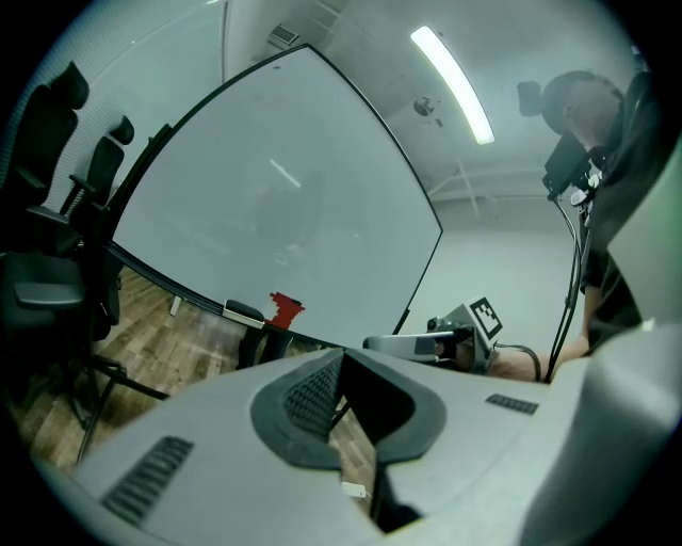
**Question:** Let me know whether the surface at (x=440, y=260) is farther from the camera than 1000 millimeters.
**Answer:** Yes

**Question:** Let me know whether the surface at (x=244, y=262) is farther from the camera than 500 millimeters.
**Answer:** No

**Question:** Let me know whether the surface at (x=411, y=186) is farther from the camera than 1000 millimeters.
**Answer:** No

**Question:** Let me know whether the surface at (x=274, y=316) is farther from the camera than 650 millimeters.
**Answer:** No

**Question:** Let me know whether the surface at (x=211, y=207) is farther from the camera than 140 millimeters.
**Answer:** Yes

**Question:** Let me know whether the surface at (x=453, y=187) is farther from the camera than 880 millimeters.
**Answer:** Yes

